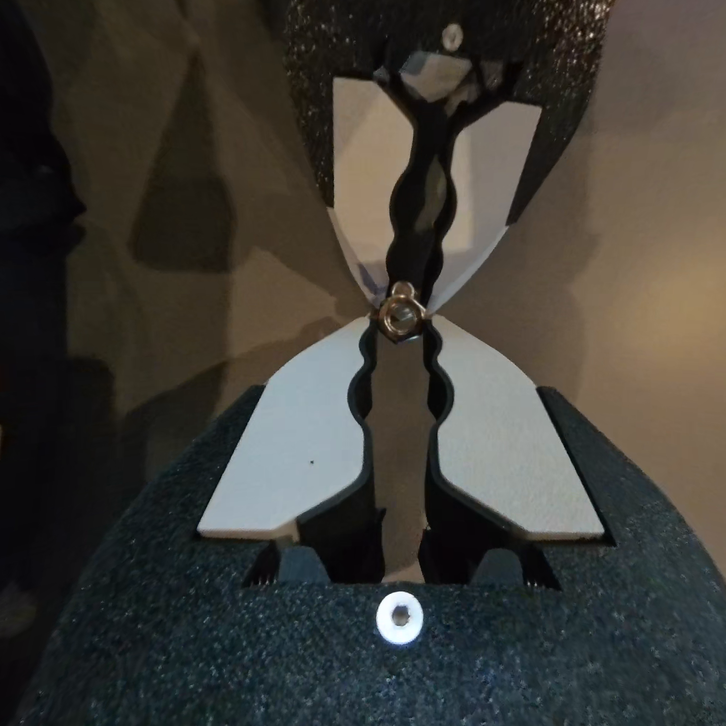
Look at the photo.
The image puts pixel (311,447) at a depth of 7.9cm.
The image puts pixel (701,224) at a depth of 17.1cm.
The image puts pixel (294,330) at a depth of 19.7cm.
